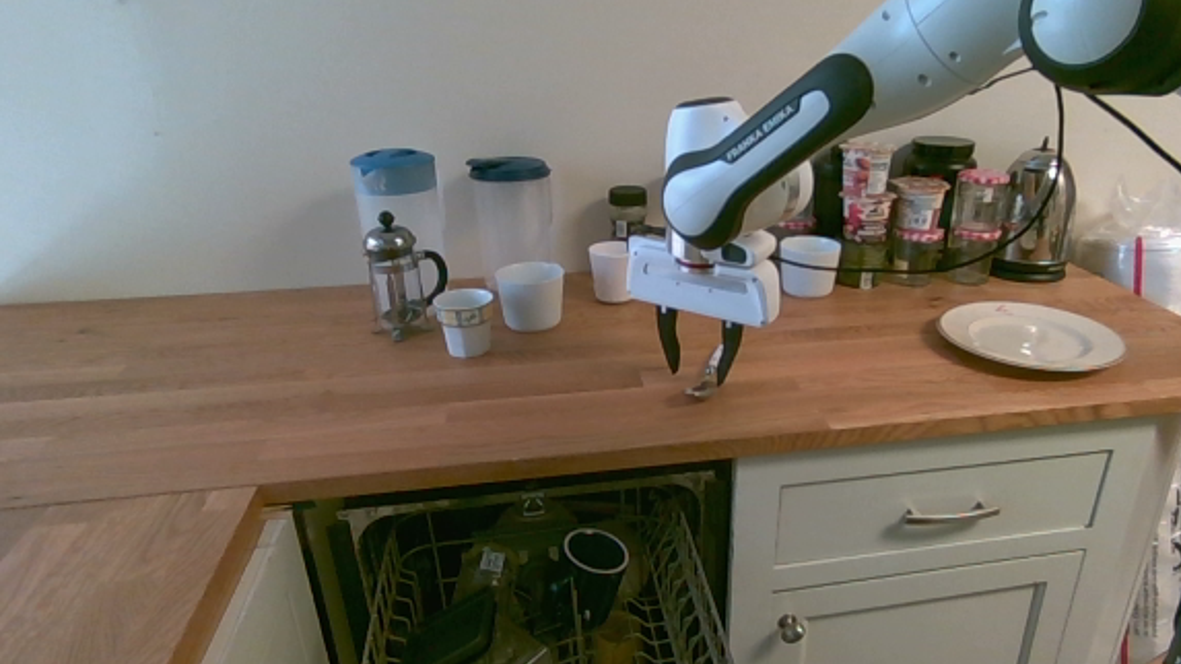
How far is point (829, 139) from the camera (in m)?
0.724
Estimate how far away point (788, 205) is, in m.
0.870
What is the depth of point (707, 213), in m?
0.806
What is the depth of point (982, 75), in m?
0.677
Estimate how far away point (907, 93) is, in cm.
69.5
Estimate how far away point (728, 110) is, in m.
0.893
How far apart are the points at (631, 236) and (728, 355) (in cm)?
19.4
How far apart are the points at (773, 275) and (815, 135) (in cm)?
26.8
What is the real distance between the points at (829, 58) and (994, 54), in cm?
13.2
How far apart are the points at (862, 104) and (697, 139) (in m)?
0.242
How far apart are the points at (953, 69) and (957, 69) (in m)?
0.007
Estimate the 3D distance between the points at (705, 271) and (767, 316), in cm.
9.1
